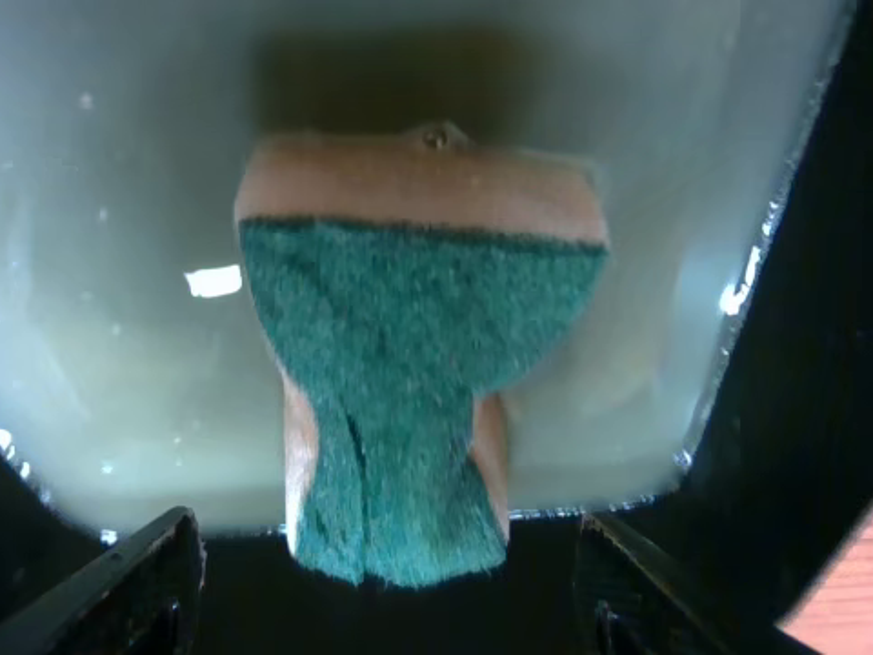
Query: how far left-right is the green sponge seen at (413, 312) relative to the hand
Use centimeters. Positive means right.
Result: +0.4
Query: If I'm looking through this camera, how far away is the green sponge seen at (413, 312), in centimeters?
Result: 8.8
